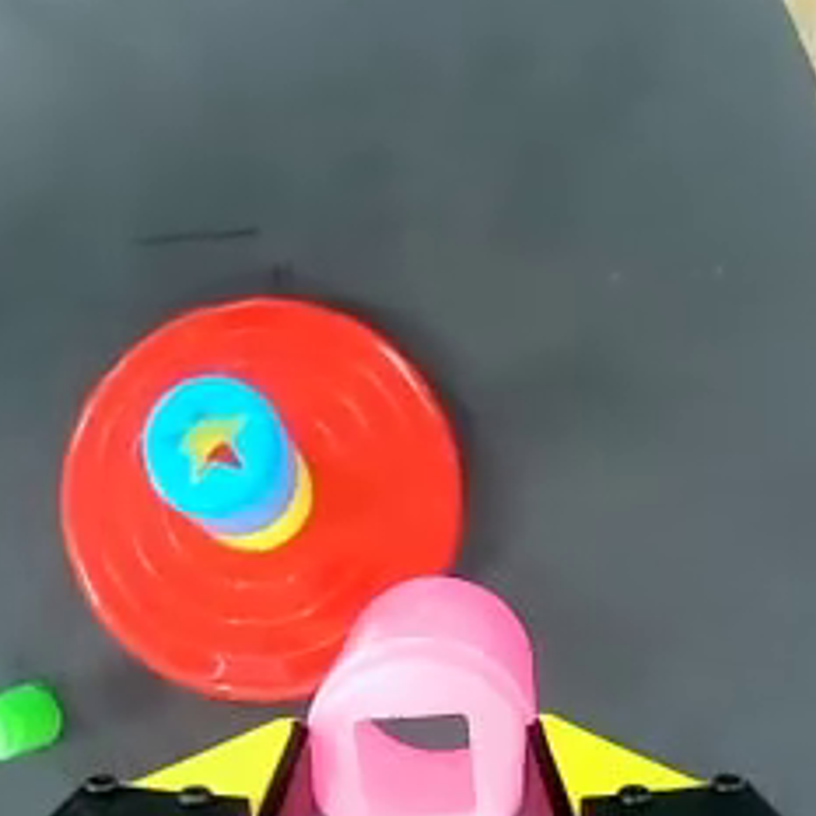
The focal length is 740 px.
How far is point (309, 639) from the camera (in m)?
0.288
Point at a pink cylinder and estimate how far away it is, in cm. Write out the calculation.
Pixel: (439, 649)
Edges: (309, 719), (534, 719)
Apparent size = 534 - 309 = 225 px
Real size ≈ 3.5 cm
Distance from the camera = focal length × real size / apparent size = 740 × 3.5 / 225 = 11.5 cm
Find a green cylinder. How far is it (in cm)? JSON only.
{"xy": [19, 719], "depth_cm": 24.8}
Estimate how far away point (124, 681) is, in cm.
29.5
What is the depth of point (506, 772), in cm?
11.0
